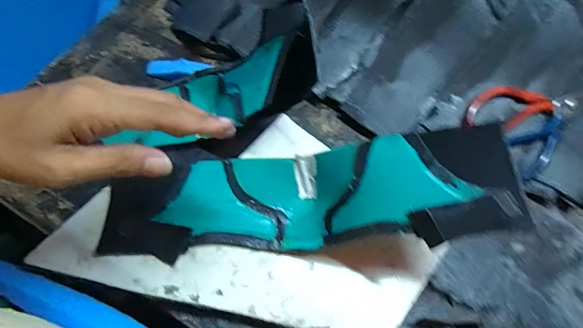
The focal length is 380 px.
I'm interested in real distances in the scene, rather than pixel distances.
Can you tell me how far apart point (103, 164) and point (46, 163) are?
0.028m

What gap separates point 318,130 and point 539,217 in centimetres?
25.9

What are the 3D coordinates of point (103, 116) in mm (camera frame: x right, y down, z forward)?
(-101, -26, 206)

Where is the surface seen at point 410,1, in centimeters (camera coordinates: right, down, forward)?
(13.2, -18.0, 42.5)

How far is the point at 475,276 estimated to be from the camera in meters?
0.387

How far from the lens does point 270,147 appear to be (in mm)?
423

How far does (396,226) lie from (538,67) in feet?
0.908

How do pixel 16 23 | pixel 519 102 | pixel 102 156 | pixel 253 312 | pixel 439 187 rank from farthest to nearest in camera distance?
pixel 16 23, pixel 519 102, pixel 253 312, pixel 439 187, pixel 102 156

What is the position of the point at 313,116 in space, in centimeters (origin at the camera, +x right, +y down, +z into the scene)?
(2.7, -5.9, 47.0)

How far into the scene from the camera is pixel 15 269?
350 mm

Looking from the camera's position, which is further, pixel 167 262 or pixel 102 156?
pixel 167 262

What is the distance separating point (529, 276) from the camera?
1.282 ft

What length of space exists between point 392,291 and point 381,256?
0.033 metres

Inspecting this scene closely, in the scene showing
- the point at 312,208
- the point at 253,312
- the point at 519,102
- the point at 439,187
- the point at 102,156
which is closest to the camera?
the point at 102,156

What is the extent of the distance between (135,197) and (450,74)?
35.3 cm

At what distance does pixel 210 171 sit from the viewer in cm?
37.4

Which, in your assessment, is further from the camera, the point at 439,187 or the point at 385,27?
the point at 385,27

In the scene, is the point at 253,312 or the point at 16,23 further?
the point at 16,23

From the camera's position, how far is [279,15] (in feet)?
1.128

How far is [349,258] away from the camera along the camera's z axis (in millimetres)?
375

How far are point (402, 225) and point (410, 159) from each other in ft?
0.167

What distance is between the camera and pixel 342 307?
0.351 m

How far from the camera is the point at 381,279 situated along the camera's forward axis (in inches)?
14.41
